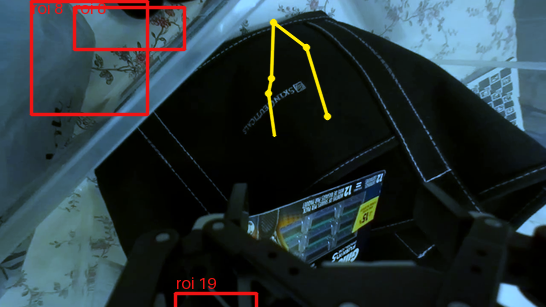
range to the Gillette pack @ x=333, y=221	293mm
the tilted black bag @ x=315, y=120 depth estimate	300mm
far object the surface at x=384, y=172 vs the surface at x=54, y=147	The surface at x=384, y=172
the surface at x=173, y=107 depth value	355mm
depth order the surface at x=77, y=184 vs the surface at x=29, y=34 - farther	The surface at x=29, y=34
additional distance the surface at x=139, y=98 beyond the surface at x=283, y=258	54mm
